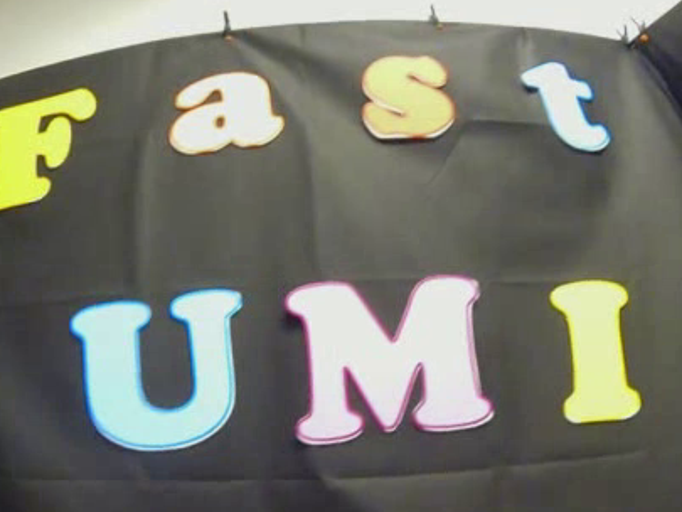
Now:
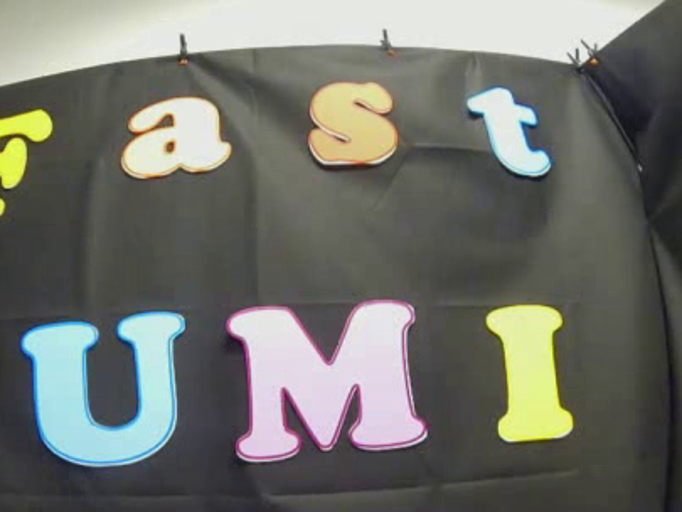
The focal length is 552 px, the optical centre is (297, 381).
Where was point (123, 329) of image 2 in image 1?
[177, 308]
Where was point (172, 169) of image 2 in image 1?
[223, 144]
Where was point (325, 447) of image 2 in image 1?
[389, 428]
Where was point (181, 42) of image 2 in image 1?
[224, 19]
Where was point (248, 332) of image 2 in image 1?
[307, 309]
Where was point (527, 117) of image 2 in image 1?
[583, 91]
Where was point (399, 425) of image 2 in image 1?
[465, 405]
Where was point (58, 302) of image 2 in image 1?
[108, 281]
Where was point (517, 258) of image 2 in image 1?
[580, 233]
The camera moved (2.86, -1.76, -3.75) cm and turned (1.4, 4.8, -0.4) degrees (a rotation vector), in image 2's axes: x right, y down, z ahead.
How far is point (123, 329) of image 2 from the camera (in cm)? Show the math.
Same point in image 1: (177, 308)
Lens distortion: too large to triangulate
Depth by eye: about 100.9 cm
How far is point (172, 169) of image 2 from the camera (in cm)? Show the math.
Same point in image 1: (223, 144)
Lens distortion: too large to triangulate
Depth by eye: about 105.8 cm
